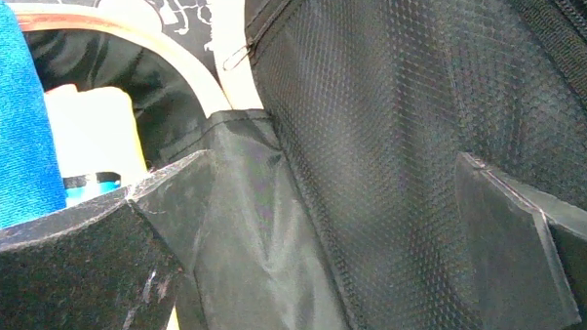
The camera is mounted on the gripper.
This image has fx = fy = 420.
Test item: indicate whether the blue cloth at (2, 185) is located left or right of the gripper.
Left.
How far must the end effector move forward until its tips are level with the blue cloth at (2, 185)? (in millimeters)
Approximately 16 mm.
